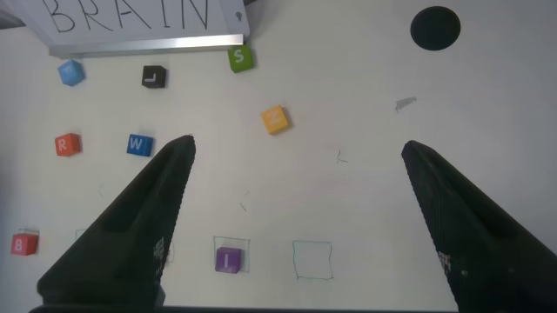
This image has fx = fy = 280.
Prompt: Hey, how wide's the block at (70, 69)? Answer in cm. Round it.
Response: 4 cm

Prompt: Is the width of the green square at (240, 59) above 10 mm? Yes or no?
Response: Yes

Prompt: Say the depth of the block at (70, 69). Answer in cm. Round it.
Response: 44 cm

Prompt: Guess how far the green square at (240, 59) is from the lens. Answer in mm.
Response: 387 mm

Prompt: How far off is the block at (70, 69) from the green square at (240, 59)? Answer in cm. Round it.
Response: 28 cm

